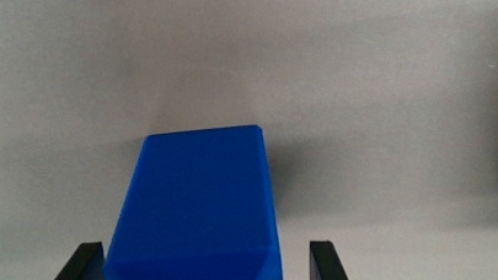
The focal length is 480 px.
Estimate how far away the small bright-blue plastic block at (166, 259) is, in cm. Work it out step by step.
True size ≈ 4.4 cm
Edge pixels: (105, 266), (278, 249)
Size in pixels = sqrt((278 - 105)^2 + (266 - 249)^2) = 174 px
Depth = focal length * true size / size in pixels = 480 * 4.4 / 174 = 12.1 cm
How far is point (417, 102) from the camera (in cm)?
17.5
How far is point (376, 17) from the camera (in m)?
0.163
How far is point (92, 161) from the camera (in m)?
0.185
